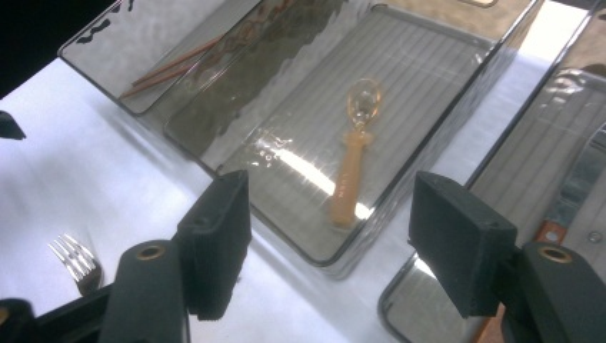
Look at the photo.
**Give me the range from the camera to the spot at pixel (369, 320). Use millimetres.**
207 millimetres

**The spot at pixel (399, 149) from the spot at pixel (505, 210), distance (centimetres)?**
8.7 centimetres

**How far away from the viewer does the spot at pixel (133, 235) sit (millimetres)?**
275 millimetres

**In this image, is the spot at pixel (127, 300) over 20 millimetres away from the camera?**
yes

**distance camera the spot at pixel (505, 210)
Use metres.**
0.218 metres

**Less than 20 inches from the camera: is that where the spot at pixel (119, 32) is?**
yes

